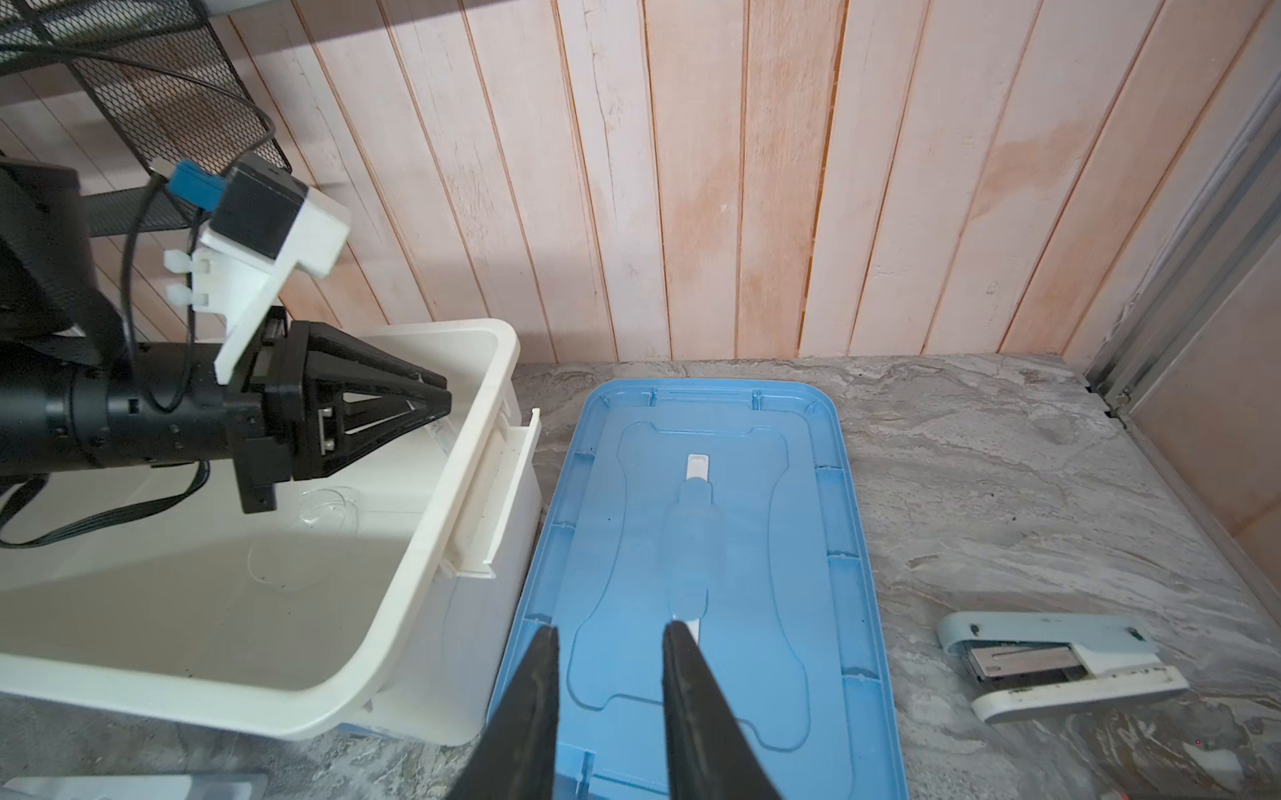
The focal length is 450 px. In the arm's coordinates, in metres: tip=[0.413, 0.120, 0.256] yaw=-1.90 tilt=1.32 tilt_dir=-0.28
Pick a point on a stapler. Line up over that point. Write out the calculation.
Stapler: pixel (1061, 662)
Spot straight below the gripper: below the picture
Error right in the picture ≈ 0.224 m
Error up in the picture ≈ 0.055 m
Picture right, in the arm's axes = (cos(yaw), sin(yaw)) = (cos(-1.90), sin(-1.90)) = (-0.323, -0.946)
Picture up, in the arm's axes = (-sin(yaw), cos(yaw)) = (0.946, -0.323)
Move = error right × picture right + error up × picture up = 0.224 × (-0.323, -0.946) + 0.055 × (0.946, -0.323) = (-0.020, -0.230) m
Goal = tip + move = (0.413, 0.120) + (-0.020, -0.230) = (0.393, -0.110) m
Length of the move = √((-0.020)² + (-0.230)²) = 0.231 m
Lined up already (within 0.02 m)? 0.231 ≥ 0.02, so no
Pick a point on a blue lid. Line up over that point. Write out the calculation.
Blue lid: pixel (699, 527)
Spot straight below the gripper: below the picture
Error right in the picture ≈ 0.036 m
Error up in the picture ≈ 0.168 m
Picture right, in the arm's axes = (cos(yaw), sin(yaw)) = (cos(-1.90), sin(-1.90)) = (-0.323, -0.946)
Picture up, in the arm's axes = (-sin(yaw), cos(yaw)) = (0.946, -0.323)
Move = error right × picture right + error up × picture up = 0.036 × (-0.323, -0.946) + 0.168 × (0.946, -0.323) = (0.147, -0.088) m
Goal = tip + move = (0.413, 0.120) + (0.147, -0.088) = (0.560, 0.032) m
Length of the move = √(0.147² + (-0.088)²) = 0.171 m
Lined up already (within 0.02 m)? 0.171 ≥ 0.02, so no
